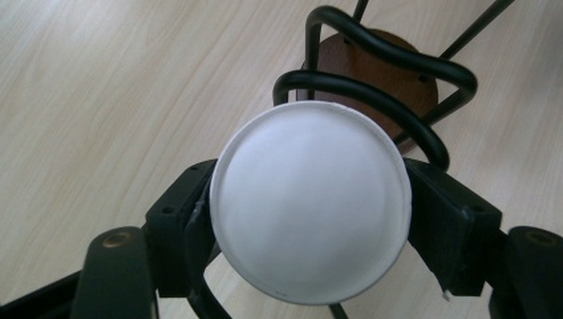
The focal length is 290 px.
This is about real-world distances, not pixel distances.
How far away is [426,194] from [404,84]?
163 millimetres

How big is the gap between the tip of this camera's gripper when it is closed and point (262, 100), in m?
0.131

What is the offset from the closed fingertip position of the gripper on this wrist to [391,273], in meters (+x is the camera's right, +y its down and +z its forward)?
(0.069, 0.074, 0.092)

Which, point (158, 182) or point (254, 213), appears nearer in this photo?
point (254, 213)

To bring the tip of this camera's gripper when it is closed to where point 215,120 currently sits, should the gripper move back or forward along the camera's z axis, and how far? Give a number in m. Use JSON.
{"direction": "forward", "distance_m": 0.115}

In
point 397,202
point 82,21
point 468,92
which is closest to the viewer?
point 397,202

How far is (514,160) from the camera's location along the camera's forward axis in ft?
0.710

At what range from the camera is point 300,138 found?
77 millimetres

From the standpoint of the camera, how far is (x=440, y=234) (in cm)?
7.4

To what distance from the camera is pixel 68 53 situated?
242 mm

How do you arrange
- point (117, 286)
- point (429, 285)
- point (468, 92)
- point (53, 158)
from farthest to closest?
point (53, 158) → point (429, 285) → point (468, 92) → point (117, 286)

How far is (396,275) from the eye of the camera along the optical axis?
0.205m

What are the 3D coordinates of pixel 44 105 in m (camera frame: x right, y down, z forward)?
(-0.195, -0.044, 0.234)

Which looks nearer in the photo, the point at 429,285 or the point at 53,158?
the point at 429,285

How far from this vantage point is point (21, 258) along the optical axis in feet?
0.701

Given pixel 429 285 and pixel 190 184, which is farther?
pixel 429 285

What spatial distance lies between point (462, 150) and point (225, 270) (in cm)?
20.0

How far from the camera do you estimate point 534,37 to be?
0.233m

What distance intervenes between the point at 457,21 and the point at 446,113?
0.544 feet

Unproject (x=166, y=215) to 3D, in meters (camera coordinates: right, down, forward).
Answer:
(-0.027, 0.013, 0.066)

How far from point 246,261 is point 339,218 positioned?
26 millimetres

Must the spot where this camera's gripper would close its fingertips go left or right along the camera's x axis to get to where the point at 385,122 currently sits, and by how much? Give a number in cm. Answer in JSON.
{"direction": "right", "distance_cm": 6.7}

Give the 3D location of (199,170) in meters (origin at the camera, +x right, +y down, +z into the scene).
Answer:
(-0.026, 0.004, 0.091)

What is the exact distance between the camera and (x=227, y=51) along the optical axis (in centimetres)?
23.8

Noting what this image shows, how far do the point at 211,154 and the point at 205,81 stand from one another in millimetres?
61

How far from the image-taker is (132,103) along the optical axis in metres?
0.233

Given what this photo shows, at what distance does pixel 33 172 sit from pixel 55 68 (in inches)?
3.45
